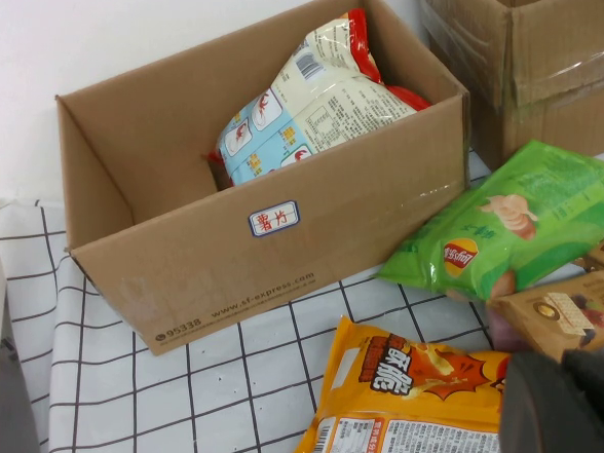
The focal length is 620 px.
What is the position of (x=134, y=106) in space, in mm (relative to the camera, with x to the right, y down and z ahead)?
(-162, -116, 605)

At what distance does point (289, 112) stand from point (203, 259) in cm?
16.8

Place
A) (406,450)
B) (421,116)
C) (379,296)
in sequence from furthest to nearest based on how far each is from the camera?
(379,296), (421,116), (406,450)

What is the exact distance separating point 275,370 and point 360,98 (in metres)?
0.243

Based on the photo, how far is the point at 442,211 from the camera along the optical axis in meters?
0.504

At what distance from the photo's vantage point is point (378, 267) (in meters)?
0.561

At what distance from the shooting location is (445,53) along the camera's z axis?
592 mm

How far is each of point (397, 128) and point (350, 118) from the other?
3.46 inches

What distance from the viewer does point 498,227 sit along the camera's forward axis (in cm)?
45.8

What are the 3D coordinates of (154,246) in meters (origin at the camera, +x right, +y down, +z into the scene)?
(-0.108, 0.014, 0.454)

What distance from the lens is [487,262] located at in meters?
0.440

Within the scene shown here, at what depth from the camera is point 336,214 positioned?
0.495m

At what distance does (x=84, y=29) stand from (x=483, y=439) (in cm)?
47.9

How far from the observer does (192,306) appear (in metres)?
0.516

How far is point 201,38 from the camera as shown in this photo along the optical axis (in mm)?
608

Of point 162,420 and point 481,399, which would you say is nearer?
point 481,399

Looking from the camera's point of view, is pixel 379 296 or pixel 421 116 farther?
pixel 379 296

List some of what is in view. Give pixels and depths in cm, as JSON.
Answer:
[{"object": "small white label", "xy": [273, 218], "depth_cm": 47.5}, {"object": "crinkly orange bag", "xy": [414, 392], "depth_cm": 39.2}]
